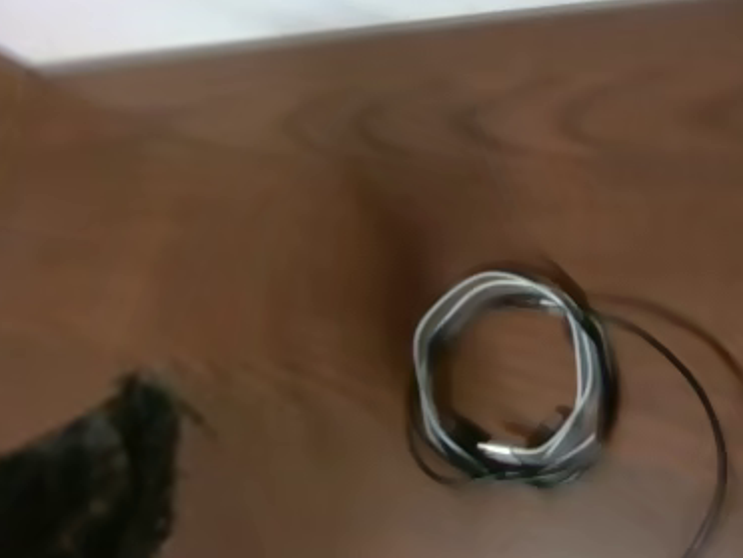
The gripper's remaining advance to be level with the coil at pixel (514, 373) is 30.3 cm.
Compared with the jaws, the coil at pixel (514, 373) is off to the right.
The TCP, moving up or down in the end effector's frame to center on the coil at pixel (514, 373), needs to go 23.6 cm down.
